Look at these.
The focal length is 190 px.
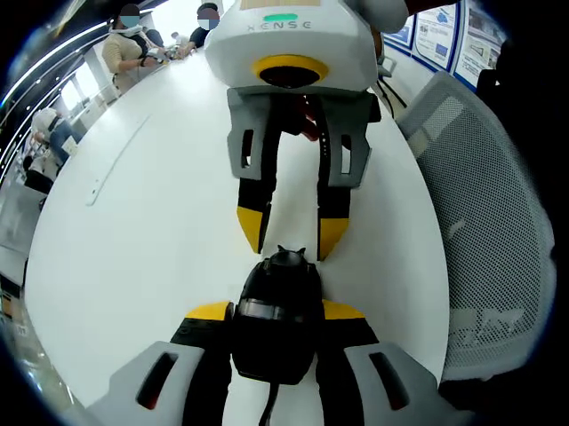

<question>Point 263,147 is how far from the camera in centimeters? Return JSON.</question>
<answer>{"estimate_cm": 11.2}</answer>
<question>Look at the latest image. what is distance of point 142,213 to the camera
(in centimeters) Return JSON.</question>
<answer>{"estimate_cm": 21.1}</answer>
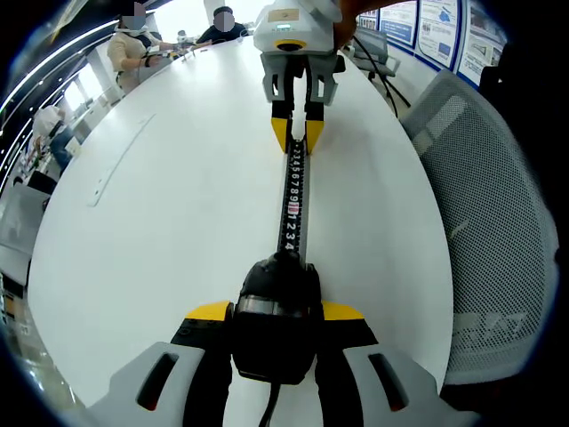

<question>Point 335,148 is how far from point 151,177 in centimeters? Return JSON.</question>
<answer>{"estimate_cm": 28.7}</answer>
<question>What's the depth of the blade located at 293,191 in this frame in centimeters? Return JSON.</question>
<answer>{"estimate_cm": 19.9}</answer>
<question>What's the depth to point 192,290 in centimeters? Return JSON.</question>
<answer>{"estimate_cm": 16.9}</answer>
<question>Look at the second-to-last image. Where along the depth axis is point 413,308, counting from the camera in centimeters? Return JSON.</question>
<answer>{"estimate_cm": 14.8}</answer>
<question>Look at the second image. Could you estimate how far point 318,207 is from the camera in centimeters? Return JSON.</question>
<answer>{"estimate_cm": 20.0}</answer>
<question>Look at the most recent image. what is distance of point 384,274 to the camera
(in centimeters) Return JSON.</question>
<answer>{"estimate_cm": 16.4}</answer>
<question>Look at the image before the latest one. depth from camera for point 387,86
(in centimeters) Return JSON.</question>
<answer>{"estimate_cm": 163.9}</answer>
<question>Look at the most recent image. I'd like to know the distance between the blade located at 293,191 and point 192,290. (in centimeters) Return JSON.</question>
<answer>{"estimate_cm": 14.9}</answer>
